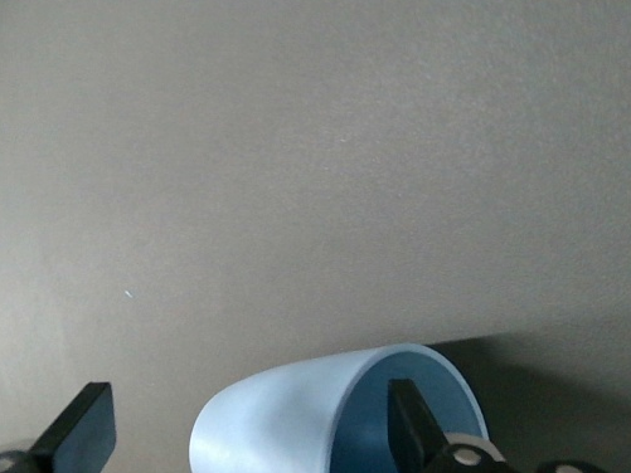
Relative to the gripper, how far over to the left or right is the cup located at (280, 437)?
0.9 centimeters right.
